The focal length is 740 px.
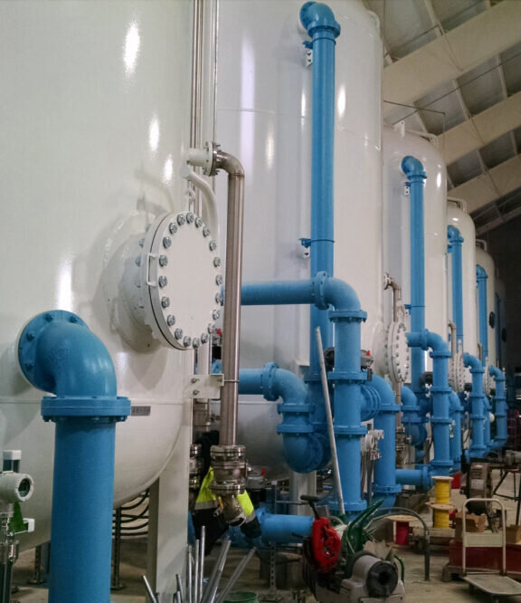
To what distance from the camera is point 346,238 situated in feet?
17.9

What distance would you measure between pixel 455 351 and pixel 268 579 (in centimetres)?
534

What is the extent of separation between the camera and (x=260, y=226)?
5.13 m

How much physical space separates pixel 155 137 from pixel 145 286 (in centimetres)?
60

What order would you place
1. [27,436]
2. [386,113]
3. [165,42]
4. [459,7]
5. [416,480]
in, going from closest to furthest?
[27,436], [165,42], [416,480], [459,7], [386,113]

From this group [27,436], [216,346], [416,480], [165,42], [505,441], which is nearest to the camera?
[27,436]

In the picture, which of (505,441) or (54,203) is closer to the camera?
(54,203)

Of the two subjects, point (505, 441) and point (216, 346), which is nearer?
point (216, 346)

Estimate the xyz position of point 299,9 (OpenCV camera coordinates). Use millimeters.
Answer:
(283, -2097, 5301)

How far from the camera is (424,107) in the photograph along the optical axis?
1149cm

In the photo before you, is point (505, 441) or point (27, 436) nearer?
point (27, 436)

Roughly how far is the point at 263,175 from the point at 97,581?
3.76m

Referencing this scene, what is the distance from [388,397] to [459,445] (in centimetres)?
370

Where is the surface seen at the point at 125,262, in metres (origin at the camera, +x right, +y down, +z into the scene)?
(-0.42, -0.12, 2.27)

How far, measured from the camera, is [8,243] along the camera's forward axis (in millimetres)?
1974

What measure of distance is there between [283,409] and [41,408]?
9.52 ft

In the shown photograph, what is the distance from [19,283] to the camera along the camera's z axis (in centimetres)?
198

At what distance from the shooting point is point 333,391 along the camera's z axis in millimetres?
4734

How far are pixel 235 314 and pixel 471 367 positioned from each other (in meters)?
8.39

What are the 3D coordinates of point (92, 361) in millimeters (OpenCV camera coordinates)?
(-412, 148, 1812)

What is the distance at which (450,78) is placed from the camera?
30.9 feet

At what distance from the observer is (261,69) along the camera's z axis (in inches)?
205

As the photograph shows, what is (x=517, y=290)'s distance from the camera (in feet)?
65.5
